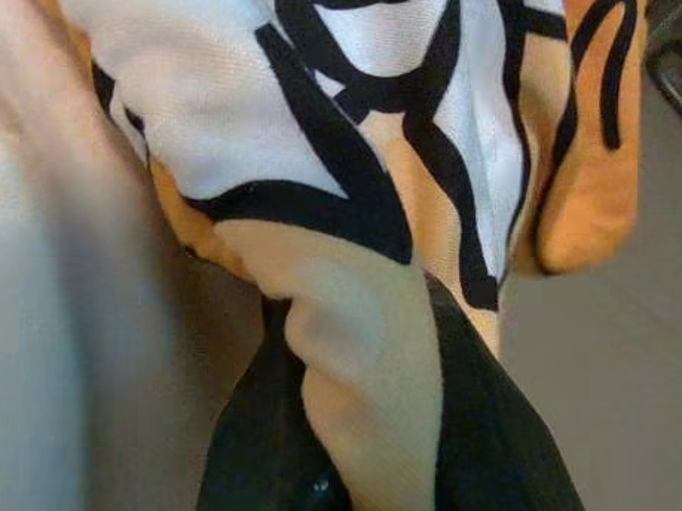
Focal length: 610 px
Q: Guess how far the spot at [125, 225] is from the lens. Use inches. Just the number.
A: 3.5
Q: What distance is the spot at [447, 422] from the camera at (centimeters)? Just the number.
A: 6.2
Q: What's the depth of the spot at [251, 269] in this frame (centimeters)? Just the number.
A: 6.7
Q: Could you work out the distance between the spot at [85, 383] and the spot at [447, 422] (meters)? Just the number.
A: 0.052
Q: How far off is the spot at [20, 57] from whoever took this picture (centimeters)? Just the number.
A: 8.3
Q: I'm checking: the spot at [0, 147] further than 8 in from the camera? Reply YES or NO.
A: NO
